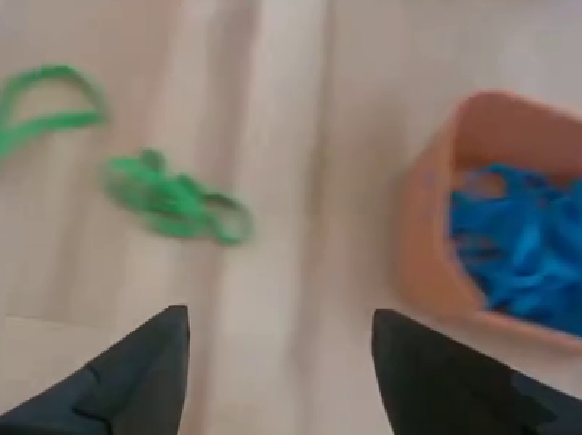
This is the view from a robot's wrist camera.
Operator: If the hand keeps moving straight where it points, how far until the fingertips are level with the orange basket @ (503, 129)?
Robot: 14.1 cm
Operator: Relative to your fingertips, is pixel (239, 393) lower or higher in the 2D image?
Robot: Lower
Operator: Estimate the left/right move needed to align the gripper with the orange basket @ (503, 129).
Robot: Right: 12.0 cm
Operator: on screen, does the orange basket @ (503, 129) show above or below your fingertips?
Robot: Above
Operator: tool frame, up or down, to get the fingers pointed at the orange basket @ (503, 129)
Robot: Up
